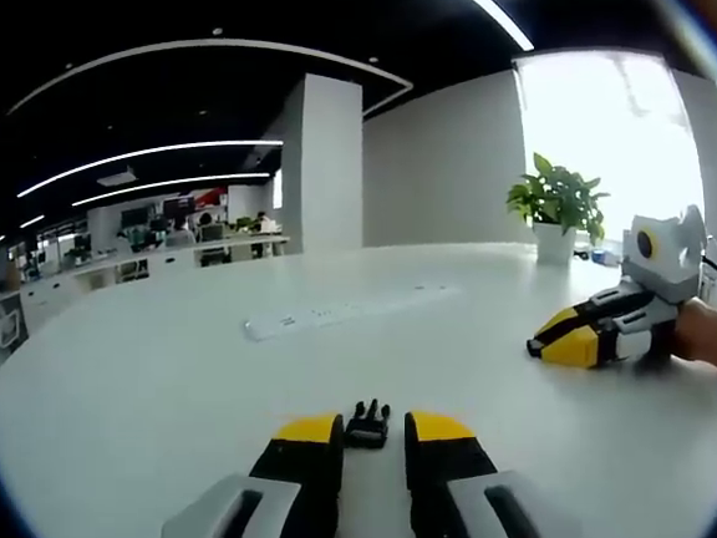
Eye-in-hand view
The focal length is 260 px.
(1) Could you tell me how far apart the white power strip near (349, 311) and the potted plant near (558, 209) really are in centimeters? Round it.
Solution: approx 69 centimeters
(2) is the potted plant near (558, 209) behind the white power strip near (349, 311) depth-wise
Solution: Yes
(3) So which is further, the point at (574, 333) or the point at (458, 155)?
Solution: The point at (458, 155) sits farther back.
